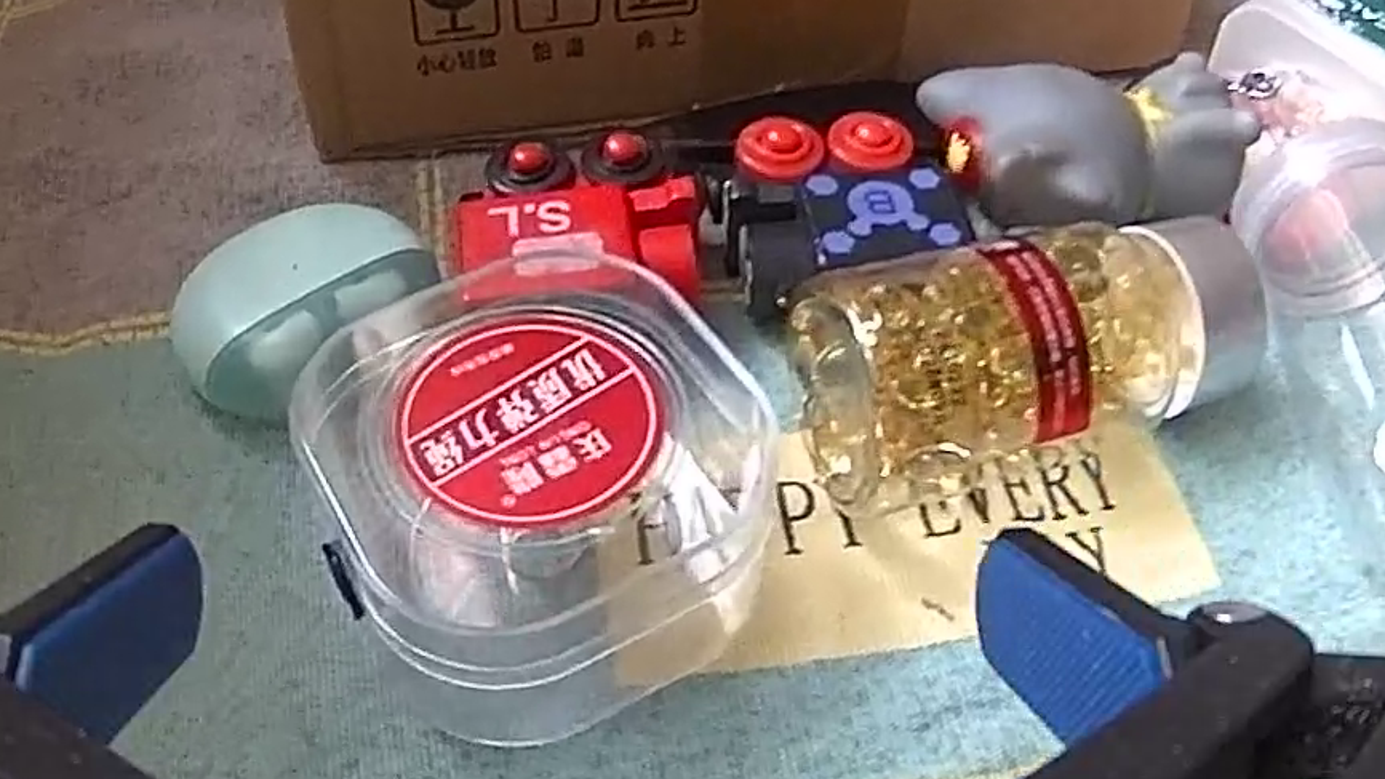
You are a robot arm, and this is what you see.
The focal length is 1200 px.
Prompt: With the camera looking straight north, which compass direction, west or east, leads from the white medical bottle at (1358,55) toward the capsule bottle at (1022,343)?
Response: West.

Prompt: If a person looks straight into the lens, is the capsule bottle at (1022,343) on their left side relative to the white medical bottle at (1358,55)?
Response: No.

